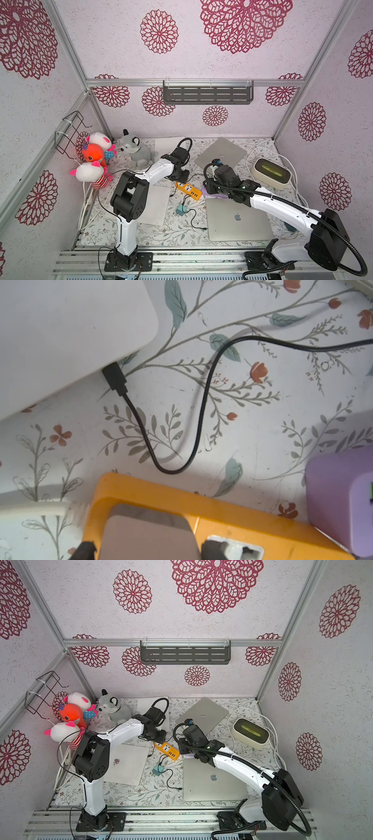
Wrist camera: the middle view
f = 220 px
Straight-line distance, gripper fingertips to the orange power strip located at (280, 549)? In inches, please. 3.0
